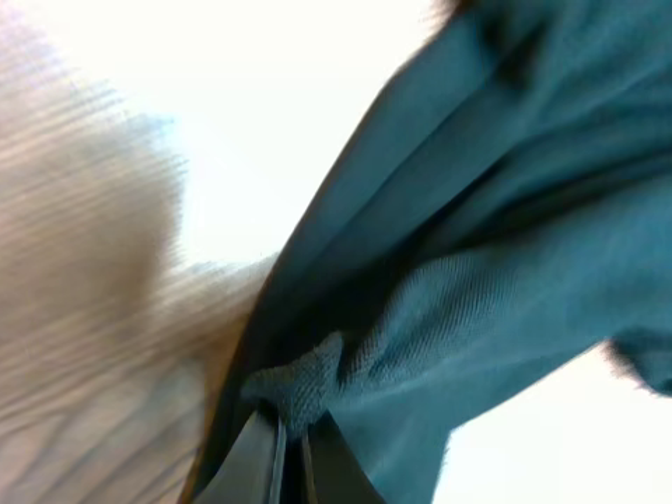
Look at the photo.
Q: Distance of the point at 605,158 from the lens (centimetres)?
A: 20.6 centimetres.
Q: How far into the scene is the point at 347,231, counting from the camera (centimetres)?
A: 18.7 centimetres.
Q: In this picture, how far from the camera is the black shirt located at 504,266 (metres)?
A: 0.187 metres.
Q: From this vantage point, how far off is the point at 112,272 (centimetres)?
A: 16.2 centimetres.
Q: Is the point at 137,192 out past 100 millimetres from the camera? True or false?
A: True.
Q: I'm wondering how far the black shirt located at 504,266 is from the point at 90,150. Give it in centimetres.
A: 16.2 centimetres.
